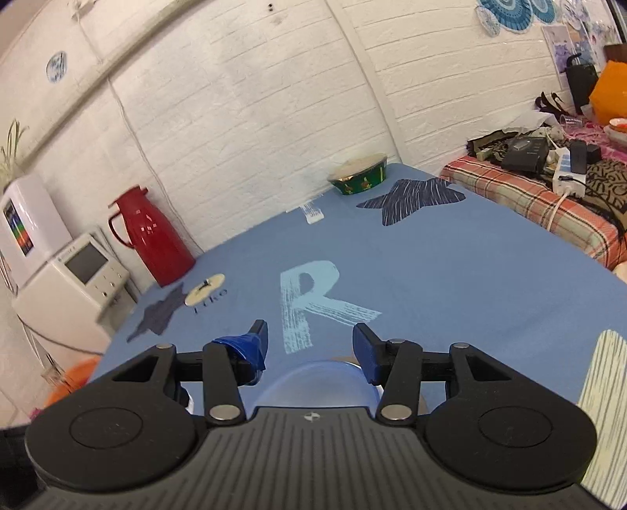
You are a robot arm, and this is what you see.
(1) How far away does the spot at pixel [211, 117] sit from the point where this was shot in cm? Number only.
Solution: 71.5
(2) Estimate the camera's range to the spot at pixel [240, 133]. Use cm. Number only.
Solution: 74.3
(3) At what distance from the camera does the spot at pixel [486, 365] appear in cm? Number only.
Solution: 7.5
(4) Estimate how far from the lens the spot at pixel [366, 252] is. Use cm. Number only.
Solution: 43.7
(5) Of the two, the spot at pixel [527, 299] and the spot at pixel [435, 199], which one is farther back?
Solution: spot at pixel [435, 199]
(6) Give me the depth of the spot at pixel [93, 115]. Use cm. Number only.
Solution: 64.6
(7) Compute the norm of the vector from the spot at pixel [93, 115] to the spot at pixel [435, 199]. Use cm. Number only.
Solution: 98.8
